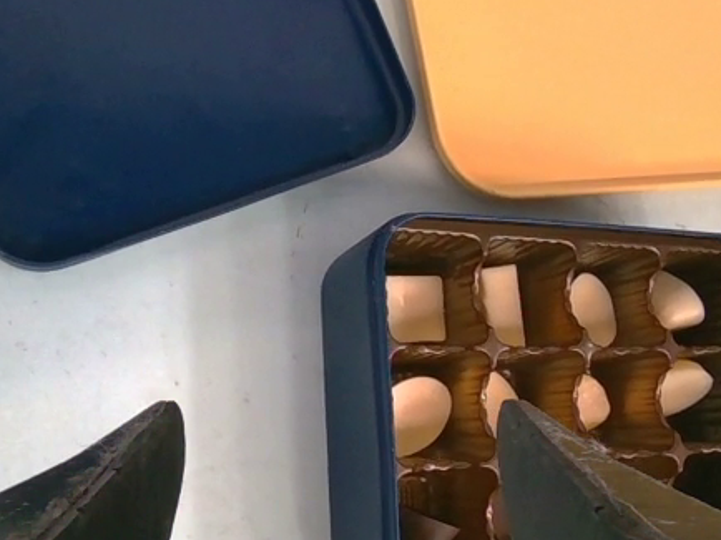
I need the distance from the fingertips to the yellow tray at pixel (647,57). (Unit: mm) Answer: 325 millimeters
Does the dark blue lid sit on the left-hand side of the gripper in this picture? Return a boolean. Answer: True
i need the depth for the dark blue lid
(Unit: mm) Answer: 286 millimeters
